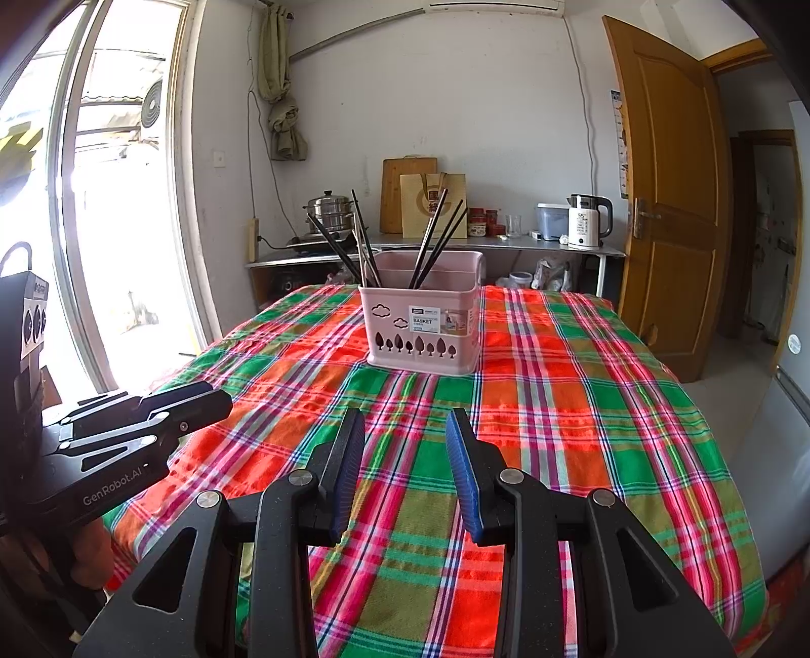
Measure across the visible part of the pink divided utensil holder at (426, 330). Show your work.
Real size ≈ 14.7 cm
Edge pixels: (363, 310), (480, 313)
Size in the image = √((480 - 363)² + (313 - 310)²) = 117 px
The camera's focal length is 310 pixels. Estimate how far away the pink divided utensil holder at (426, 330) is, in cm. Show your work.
Distance from the camera = focal length · real size / size in the image = 310 · 14.7 / 117 = 38.9 cm
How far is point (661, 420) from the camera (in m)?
0.247
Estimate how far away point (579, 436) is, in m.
0.262
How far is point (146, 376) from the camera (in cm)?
164.2
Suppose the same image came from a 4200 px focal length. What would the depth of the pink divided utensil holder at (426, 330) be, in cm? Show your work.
Distance from the camera = focal length · real size / size in the image = 4200 · 14.7 / 117 = 527.7 cm
